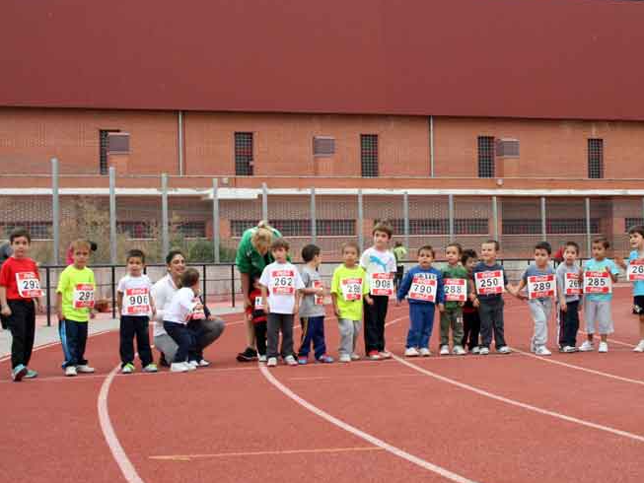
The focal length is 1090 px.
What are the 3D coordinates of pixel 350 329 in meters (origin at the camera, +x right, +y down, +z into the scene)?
(0.36, 1.11, 13.72)

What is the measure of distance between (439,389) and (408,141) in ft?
121

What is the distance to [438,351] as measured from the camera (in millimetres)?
14562

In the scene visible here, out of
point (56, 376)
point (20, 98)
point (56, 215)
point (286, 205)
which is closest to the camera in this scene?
point (56, 376)

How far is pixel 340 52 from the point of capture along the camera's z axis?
46414 mm

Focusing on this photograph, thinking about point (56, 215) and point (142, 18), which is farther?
point (142, 18)

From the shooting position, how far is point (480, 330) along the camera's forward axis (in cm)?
1449

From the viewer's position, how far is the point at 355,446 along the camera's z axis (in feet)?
25.0

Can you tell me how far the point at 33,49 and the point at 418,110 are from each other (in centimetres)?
1608

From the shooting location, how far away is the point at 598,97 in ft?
163

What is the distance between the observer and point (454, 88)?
4744cm

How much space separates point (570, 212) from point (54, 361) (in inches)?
938

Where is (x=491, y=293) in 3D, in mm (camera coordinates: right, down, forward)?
(2230, 680, 14246)

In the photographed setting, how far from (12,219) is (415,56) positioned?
2803 cm

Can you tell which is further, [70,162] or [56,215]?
[70,162]

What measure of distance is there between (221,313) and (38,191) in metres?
4.63

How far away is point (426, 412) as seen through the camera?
912 cm

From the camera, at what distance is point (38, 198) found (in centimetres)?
2283

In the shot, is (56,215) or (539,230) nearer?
(56,215)

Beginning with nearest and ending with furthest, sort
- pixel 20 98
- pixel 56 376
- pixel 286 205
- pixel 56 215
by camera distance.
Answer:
pixel 56 376 < pixel 56 215 < pixel 286 205 < pixel 20 98

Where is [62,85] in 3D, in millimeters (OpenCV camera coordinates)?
(-10217, -6162, 43140)

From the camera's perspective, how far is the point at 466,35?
4811cm

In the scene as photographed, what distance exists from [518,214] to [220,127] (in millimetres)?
14976
